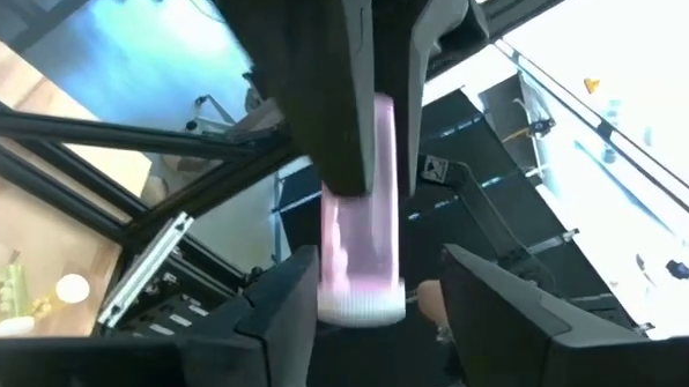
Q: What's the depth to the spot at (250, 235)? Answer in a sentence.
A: The camera is 2.42 m from the spot at (250, 235).
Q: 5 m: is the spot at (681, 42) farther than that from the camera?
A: No
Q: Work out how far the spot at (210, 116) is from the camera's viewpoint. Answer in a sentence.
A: That's 2.65 m.
